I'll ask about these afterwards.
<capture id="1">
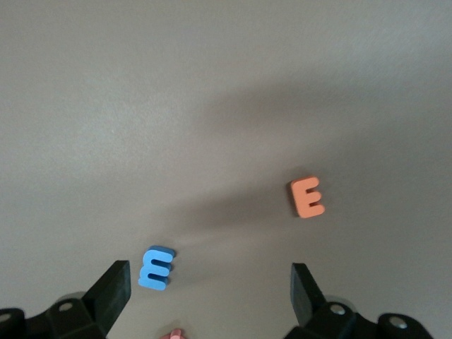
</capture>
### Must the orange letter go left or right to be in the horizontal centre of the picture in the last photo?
Left

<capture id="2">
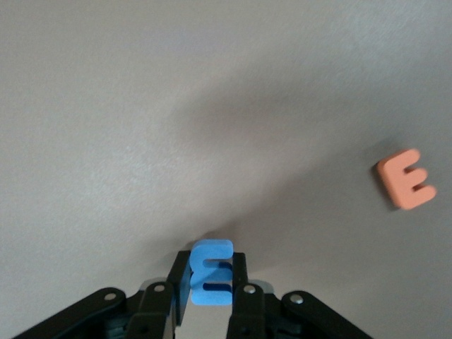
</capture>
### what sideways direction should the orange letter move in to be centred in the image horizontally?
Left

